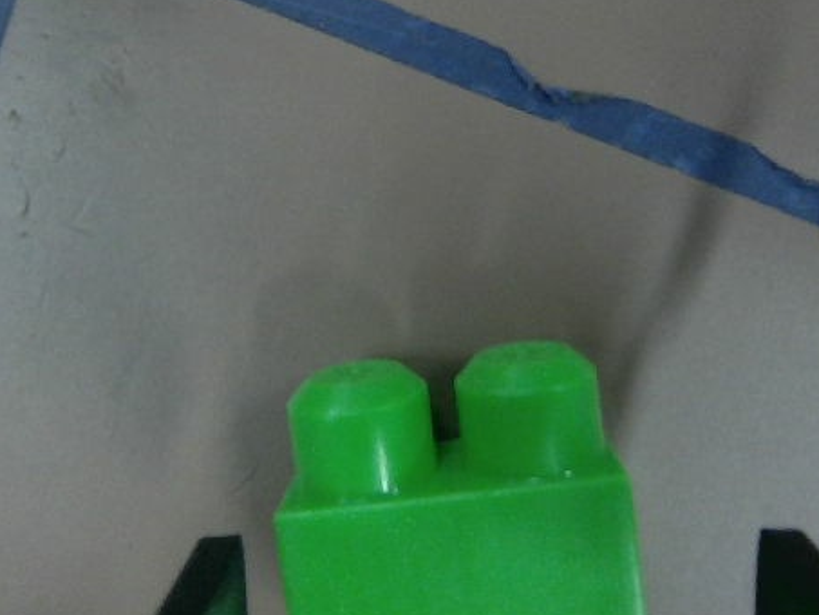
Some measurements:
the green two-stud plastic brick depth (from camera):
0.14 m.
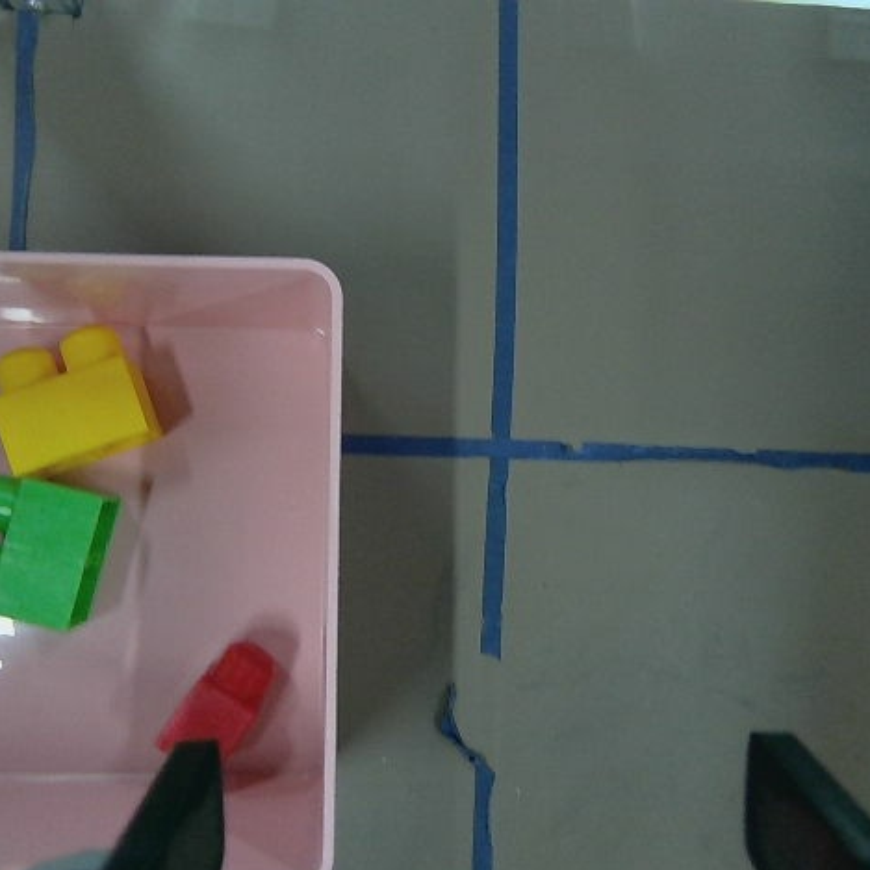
the box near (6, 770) depth (from camera):
0.41 m.
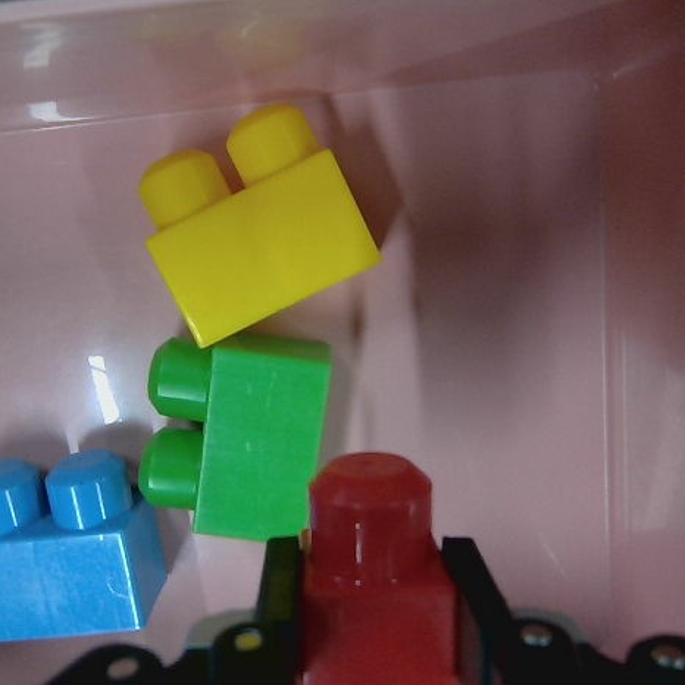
the green two-stud plastic brick depth (from camera):
0.21 m.
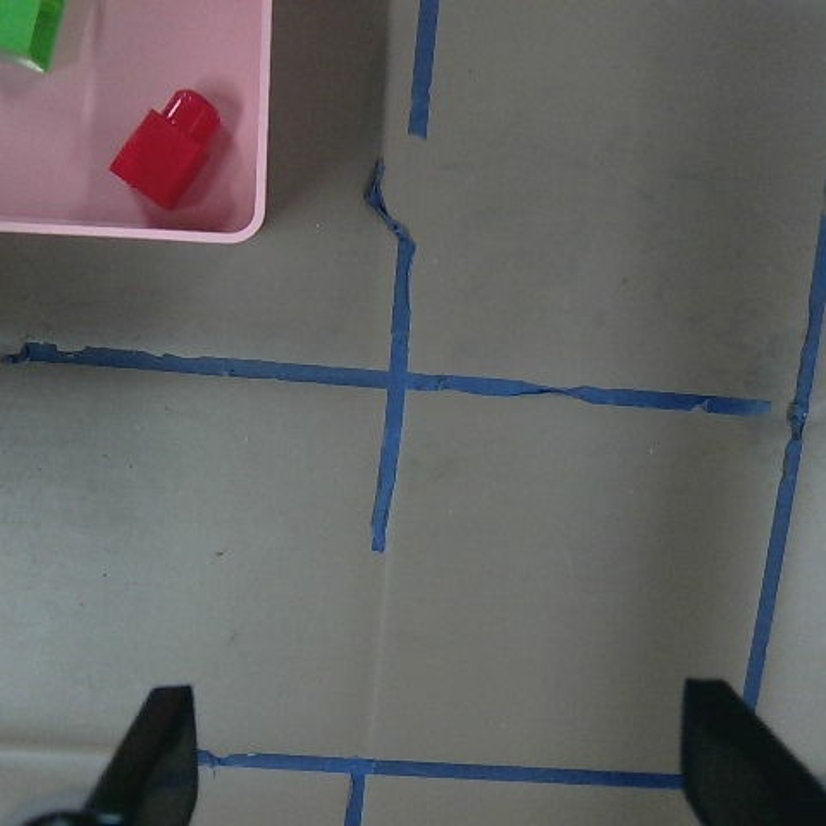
the red block depth (from camera):
0.40 m.
